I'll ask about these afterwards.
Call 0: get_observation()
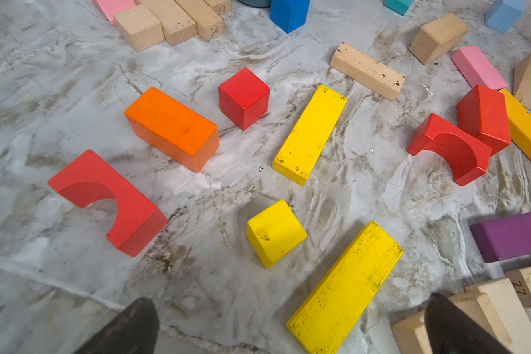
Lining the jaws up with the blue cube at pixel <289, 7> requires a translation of 0 inches left and 4 inches up.
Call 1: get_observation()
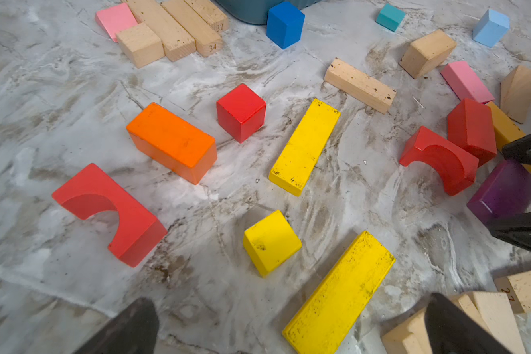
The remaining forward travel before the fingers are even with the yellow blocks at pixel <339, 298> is 2 inches.
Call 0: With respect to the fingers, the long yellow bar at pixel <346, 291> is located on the right.
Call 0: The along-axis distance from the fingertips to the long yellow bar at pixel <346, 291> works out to 2 inches.
